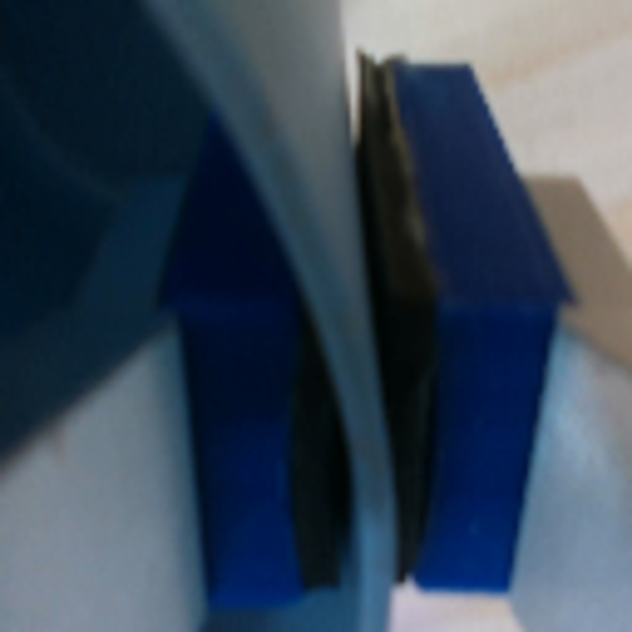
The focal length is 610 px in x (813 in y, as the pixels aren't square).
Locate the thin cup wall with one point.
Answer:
(333, 298)

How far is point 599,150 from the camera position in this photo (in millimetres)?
155

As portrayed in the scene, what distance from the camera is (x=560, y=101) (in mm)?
149

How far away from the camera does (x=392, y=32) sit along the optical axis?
0.14m

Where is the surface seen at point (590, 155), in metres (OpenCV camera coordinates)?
(0.069, -0.030, 0.155)

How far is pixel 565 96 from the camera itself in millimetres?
149

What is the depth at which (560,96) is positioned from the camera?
148mm

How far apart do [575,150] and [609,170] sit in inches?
0.41

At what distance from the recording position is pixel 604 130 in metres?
0.15

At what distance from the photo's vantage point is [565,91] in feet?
0.49

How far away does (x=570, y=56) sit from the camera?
0.472 ft

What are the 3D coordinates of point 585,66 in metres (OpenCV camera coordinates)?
(0.063, -0.044, 0.145)
